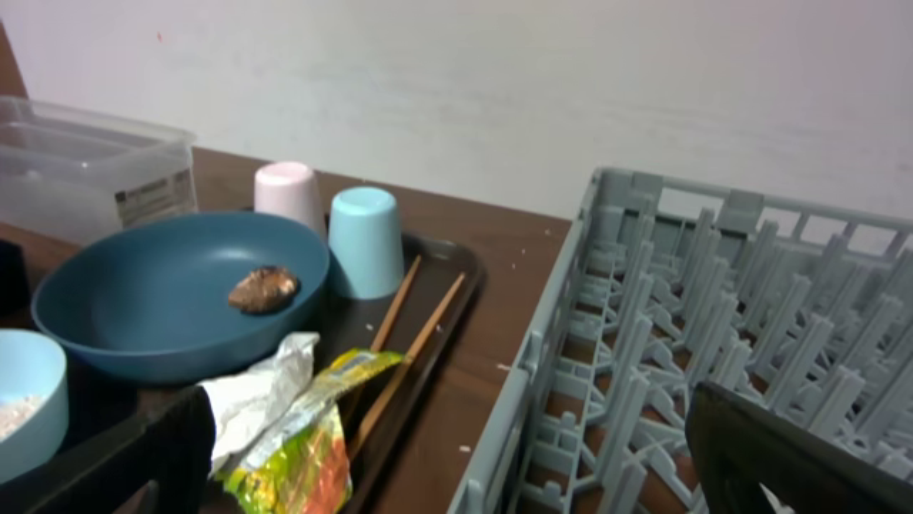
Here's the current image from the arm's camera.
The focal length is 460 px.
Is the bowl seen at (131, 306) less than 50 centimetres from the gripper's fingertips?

Yes.

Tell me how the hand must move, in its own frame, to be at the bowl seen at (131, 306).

26.4 centimetres to the left, 12.3 centimetres down and 25.1 centimetres forward.

